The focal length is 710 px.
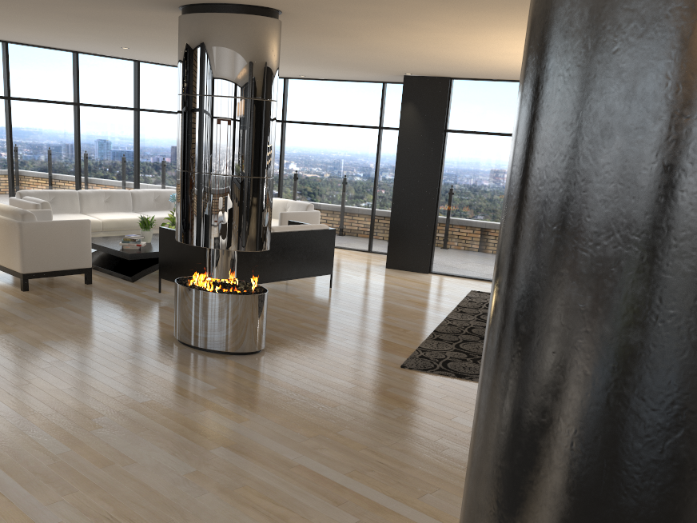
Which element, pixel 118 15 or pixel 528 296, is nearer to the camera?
pixel 528 296

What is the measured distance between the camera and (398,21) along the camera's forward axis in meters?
5.70

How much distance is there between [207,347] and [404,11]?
3.03 meters

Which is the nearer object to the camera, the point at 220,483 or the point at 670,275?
the point at 670,275

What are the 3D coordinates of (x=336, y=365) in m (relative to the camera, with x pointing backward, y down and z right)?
(-5.84, 0.87, -0.10)

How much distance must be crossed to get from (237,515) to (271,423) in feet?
3.86

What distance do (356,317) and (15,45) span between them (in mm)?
5978

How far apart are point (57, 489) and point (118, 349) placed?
7.96ft

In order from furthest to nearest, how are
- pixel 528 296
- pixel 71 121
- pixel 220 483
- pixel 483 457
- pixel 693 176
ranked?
1. pixel 71 121
2. pixel 220 483
3. pixel 483 457
4. pixel 528 296
5. pixel 693 176

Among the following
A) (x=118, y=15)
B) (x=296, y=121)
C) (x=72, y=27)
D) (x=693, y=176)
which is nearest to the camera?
(x=693, y=176)

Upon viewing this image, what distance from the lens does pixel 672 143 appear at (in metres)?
0.88

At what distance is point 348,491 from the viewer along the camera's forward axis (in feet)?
12.2

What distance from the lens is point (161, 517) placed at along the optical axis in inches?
130

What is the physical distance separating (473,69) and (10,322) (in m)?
5.92

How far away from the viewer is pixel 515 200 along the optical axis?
41.7 inches

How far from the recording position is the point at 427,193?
1029cm

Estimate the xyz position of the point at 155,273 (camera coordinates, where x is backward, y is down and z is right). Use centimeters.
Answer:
(-894, 16, -246)

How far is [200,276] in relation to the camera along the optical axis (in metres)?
6.03

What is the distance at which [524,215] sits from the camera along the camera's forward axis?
1.03 m

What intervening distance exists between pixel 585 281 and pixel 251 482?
312 cm

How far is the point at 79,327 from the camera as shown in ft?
20.8

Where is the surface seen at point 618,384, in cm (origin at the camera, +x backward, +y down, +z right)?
(-93, 16, 36)

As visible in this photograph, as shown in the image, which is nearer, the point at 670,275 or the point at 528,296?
the point at 670,275
